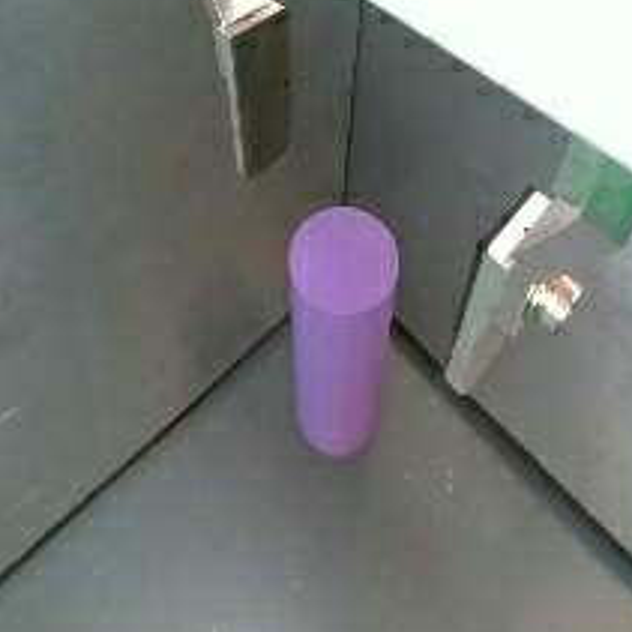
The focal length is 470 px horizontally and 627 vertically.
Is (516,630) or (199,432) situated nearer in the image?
(516,630)

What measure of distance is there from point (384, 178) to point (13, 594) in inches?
11.09

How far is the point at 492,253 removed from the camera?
0.110 metres

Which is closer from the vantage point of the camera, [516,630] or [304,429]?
[516,630]

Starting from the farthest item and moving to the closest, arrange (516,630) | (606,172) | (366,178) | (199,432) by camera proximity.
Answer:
(366,178) → (199,432) → (516,630) → (606,172)

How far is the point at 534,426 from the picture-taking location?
0.260 meters

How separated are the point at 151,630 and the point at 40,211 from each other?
169 millimetres

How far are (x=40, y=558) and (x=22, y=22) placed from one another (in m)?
0.206

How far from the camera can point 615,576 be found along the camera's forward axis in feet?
0.789

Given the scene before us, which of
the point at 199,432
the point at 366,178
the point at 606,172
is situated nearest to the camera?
the point at 606,172

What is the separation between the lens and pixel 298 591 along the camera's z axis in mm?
239

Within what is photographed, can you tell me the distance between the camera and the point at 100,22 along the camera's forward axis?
254mm

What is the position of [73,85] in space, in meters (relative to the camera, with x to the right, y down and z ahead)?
(-0.127, -0.090, 0.248)

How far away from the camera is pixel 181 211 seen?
0.277 m

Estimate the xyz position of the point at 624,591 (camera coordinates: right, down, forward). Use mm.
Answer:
(162, 108, 237)

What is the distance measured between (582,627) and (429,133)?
0.229 meters

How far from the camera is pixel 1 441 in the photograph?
0.770ft

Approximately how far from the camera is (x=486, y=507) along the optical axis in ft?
0.849

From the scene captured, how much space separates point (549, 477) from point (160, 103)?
0.906 ft

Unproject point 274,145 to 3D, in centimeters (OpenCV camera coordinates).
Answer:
(-1.3, -4.1, 15.1)

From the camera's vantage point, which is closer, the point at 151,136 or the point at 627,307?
the point at 627,307

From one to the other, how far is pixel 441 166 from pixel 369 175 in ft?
0.166

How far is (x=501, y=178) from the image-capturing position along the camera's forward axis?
27.9cm
